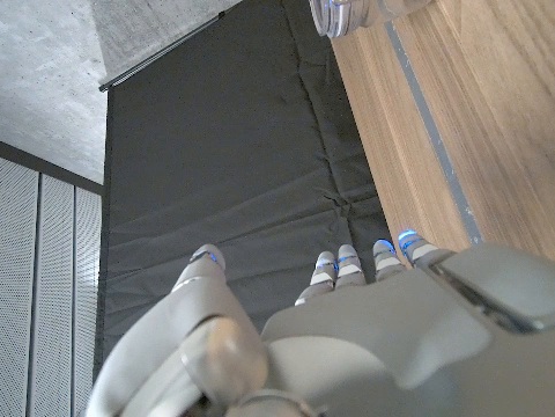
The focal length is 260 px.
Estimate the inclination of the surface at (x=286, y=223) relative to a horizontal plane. Around 80°
